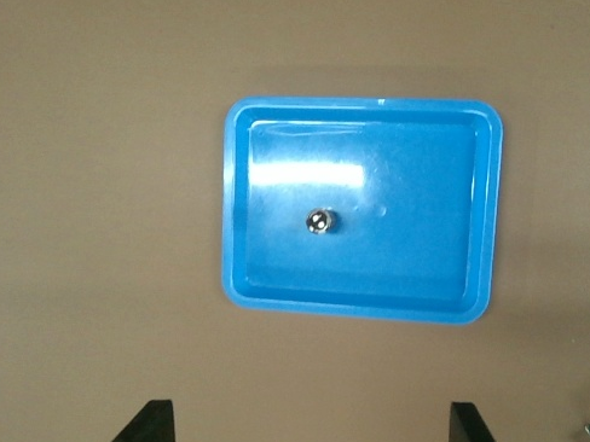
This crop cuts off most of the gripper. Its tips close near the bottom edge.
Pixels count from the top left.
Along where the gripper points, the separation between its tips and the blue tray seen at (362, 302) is 42.6 cm.
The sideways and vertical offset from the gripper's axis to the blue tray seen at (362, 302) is 3.6 cm to the right and 4.0 cm down.
